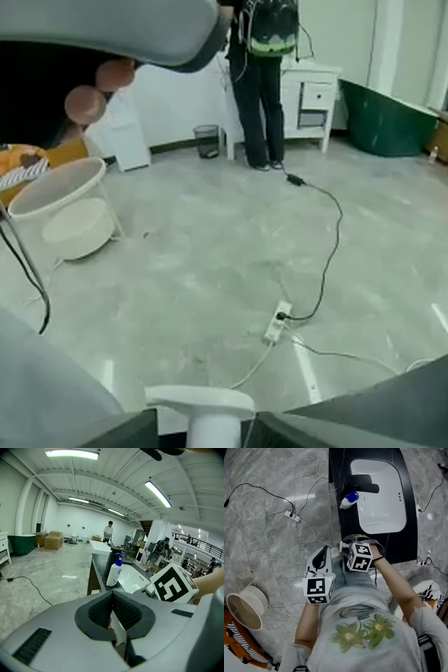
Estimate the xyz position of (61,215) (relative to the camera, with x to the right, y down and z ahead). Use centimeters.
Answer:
(-107.0, -10.7, 142.6)

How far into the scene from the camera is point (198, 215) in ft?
5.56

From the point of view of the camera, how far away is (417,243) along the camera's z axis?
4.553 feet

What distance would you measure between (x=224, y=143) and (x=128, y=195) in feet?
3.61

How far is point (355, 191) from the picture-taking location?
6.159 ft

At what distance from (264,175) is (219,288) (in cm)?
128.6

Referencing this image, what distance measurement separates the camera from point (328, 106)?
220.7cm

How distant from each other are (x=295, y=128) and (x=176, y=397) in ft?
8.30

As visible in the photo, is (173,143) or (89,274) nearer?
(89,274)

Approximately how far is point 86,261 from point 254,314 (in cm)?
111.9

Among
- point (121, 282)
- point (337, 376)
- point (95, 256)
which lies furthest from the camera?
point (95, 256)

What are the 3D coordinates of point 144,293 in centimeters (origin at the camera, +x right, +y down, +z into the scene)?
(-41.6, 35.2, 117.3)

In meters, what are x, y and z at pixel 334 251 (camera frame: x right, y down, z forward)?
(0.648, 0.133, 1.352)

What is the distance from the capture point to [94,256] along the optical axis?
57.18 inches

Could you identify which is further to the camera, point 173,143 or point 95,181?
point 173,143

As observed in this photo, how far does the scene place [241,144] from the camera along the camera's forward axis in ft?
8.14

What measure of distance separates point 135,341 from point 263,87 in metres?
2.00

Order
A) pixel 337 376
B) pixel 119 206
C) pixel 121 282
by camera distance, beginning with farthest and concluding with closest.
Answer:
pixel 119 206, pixel 121 282, pixel 337 376

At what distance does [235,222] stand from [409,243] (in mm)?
1157

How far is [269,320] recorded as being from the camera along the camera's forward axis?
100.4 cm

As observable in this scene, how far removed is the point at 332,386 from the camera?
0.74 m

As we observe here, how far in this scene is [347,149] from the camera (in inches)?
102.51

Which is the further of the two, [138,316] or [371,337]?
[138,316]
